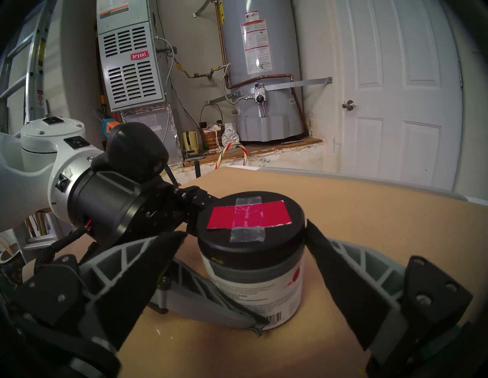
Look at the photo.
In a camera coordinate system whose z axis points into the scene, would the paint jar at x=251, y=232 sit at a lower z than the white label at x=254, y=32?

yes

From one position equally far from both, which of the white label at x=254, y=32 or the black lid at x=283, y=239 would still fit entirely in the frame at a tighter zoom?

the black lid

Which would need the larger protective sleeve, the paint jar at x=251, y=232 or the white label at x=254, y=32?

the white label

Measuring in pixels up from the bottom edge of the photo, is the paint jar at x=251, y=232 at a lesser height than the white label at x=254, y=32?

yes

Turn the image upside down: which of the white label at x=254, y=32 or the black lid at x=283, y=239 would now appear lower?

the white label

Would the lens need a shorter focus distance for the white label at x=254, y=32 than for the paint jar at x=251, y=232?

no

